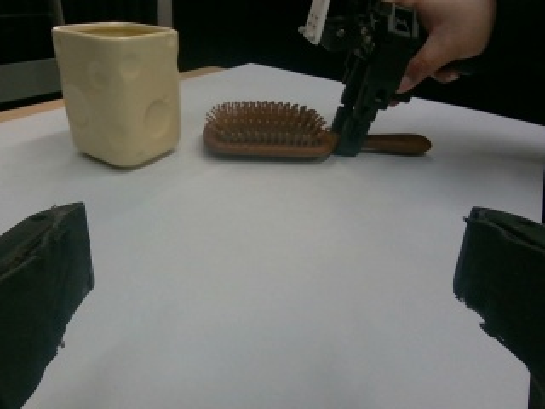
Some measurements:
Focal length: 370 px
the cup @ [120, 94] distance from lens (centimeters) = 29.1
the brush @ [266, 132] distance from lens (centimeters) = 36.1
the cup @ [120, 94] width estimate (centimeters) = 9.9
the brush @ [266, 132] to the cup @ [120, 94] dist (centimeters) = 14.0
